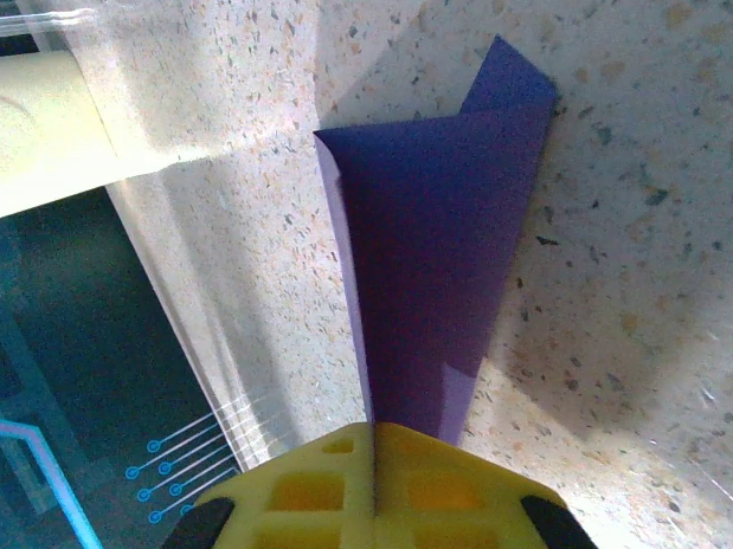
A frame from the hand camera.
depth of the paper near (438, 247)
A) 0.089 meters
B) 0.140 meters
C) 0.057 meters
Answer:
A) 0.089 meters
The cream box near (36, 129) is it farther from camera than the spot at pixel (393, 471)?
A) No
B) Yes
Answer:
B) Yes
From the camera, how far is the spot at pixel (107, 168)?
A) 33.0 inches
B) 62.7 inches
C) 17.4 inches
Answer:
C) 17.4 inches
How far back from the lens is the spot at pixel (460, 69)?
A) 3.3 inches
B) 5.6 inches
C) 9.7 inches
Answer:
A) 3.3 inches
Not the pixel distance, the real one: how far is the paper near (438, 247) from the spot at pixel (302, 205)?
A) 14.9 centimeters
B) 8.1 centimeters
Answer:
B) 8.1 centimeters
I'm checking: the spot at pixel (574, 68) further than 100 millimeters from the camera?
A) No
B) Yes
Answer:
A) No
